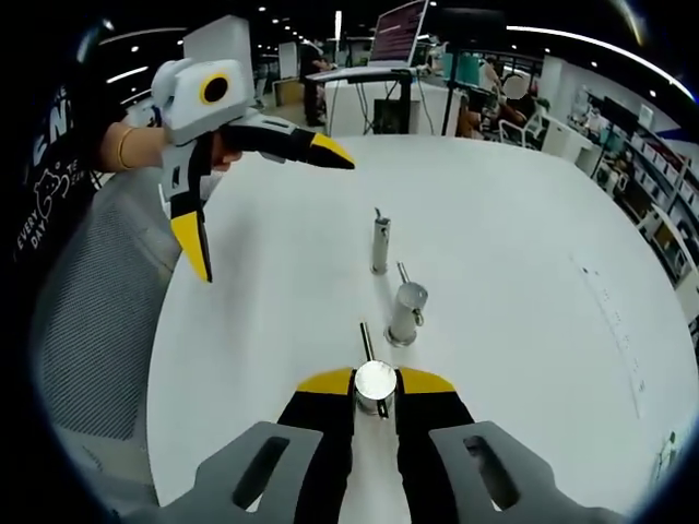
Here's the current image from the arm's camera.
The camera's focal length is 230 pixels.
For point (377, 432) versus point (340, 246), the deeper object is point (340, 246).
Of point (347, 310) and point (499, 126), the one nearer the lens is point (347, 310).
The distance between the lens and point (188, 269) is 236 mm.
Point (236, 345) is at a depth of 179 mm.
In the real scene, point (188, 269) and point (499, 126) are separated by 2347 mm, point to point.
